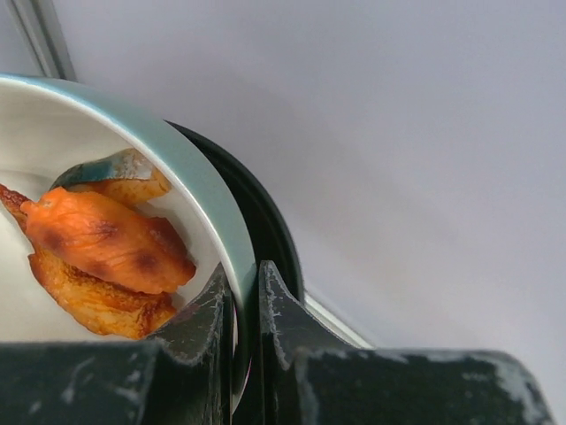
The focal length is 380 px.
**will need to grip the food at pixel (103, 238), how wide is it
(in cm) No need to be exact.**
In reality, the food at pixel (103, 238) is 3cm wide.

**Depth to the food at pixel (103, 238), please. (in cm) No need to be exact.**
From the viewpoint of this photo, the food at pixel (103, 238) is 16cm away.

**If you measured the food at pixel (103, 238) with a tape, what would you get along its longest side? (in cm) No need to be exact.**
The longest measurement of the food at pixel (103, 238) is around 8cm.

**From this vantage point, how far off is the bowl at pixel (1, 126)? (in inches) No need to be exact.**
From the viewpoint of this photo, the bowl at pixel (1, 126) is 6in away.

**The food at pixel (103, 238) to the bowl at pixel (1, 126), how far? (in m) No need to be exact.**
The 3D distance between the food at pixel (103, 238) and the bowl at pixel (1, 126) comes to 0.06m.

